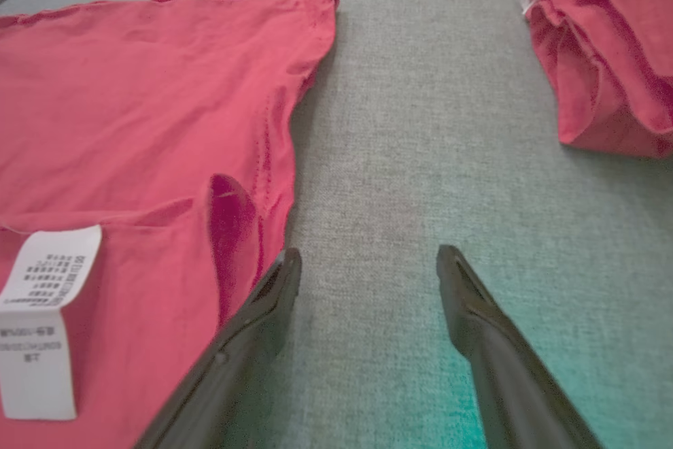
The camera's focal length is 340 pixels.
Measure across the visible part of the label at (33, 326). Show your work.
Real size ≈ 6.0 cm
Edge pixels: (20, 419), (48, 231)
Size in pixels = sqrt((48 - 20)^2 + (419 - 231)^2) = 190 px
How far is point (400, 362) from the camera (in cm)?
10.3
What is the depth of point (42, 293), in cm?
9.8
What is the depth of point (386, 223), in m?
0.121
